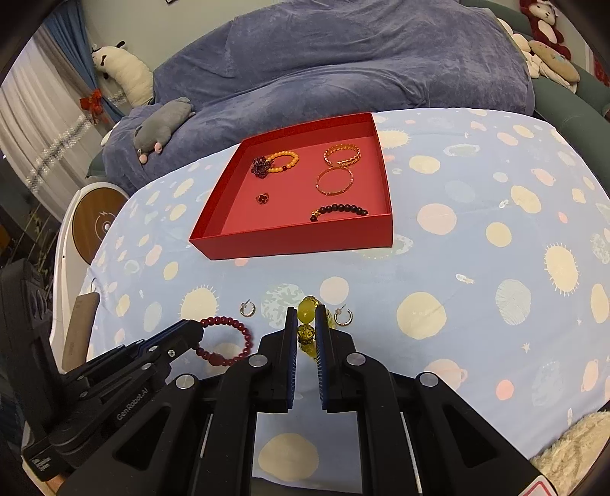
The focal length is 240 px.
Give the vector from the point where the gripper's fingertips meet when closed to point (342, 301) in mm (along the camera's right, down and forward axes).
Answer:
(34, 6, 94)

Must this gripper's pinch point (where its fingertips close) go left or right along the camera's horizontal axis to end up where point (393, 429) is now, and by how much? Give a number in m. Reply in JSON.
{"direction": "right", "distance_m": 0.021}

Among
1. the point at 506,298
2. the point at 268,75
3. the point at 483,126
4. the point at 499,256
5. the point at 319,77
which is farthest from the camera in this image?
the point at 268,75

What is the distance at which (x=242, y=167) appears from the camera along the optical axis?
15.52 inches

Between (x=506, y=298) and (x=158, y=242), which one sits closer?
(x=506, y=298)

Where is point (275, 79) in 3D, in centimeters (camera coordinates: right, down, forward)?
(-15.8, -90.7, 95.6)

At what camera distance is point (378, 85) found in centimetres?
67.3

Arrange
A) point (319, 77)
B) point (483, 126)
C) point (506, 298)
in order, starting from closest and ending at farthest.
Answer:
point (506, 298), point (483, 126), point (319, 77)

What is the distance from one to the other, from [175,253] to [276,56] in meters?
1.171

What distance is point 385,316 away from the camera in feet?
0.662

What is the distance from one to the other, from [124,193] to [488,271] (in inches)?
60.30

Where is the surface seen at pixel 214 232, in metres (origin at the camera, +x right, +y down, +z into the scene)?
(-0.131, -0.035, 0.320)

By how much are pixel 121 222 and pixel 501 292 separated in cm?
83.6

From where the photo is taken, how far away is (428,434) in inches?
1.78

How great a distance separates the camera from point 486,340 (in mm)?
154

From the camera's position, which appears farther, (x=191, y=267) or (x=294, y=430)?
(x=191, y=267)

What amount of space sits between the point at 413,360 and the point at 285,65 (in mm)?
1316

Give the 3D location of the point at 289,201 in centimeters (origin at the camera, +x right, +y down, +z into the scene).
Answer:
(-2.3, -7.8, 32.5)

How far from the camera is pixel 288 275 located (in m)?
0.259

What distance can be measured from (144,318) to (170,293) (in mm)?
64

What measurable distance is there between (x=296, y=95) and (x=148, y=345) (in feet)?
3.053

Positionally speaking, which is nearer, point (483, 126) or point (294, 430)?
point (294, 430)

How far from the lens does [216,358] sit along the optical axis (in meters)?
0.224

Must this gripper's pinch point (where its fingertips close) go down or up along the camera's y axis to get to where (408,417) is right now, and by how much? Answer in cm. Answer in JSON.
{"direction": "down", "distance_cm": 1.7}

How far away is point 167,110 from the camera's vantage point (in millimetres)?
951

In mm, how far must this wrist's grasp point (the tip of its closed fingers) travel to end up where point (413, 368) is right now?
111

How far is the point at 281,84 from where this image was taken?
0.849 metres
